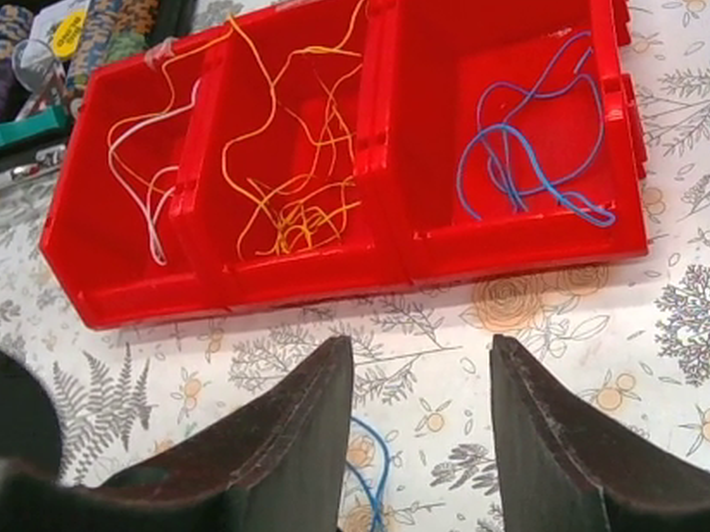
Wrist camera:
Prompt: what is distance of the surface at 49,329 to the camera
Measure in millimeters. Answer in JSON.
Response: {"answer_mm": 542}

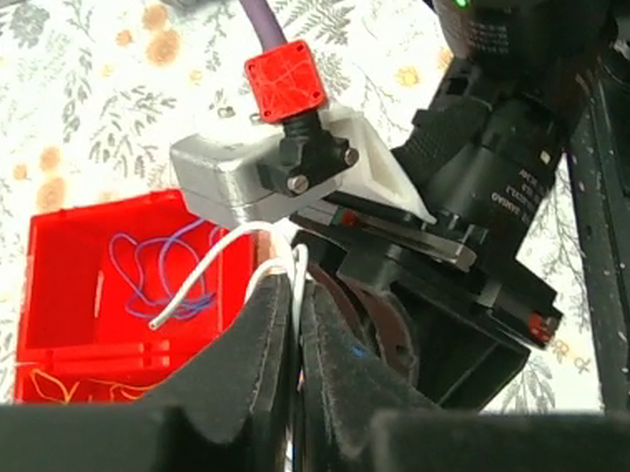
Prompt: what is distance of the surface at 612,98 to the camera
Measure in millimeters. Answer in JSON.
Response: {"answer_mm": 458}

